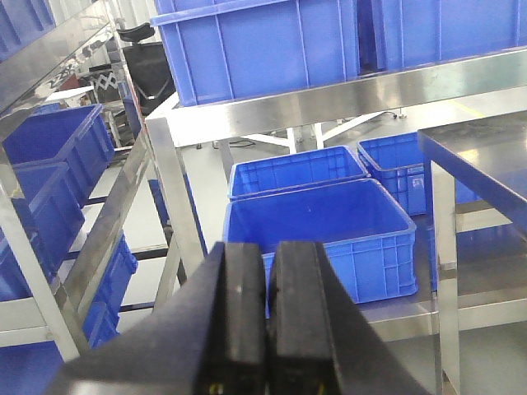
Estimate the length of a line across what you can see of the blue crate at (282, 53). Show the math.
Physical span ≈ 32.3 cm
Edges: (166, 53), (357, 53)
Span in the image = 357 - 166 = 191 px
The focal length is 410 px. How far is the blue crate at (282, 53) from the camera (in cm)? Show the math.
Distance from the camera = focal length * physical span / span in the image = 410 * 32.3 / 191 = 69.3 cm
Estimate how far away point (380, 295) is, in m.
0.903
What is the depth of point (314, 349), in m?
0.071
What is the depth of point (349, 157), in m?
1.412
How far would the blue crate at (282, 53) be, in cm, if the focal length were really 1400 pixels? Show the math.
Distance from the camera = focal length * physical span / span in the image = 1400 * 32.3 / 191 = 236.8 cm
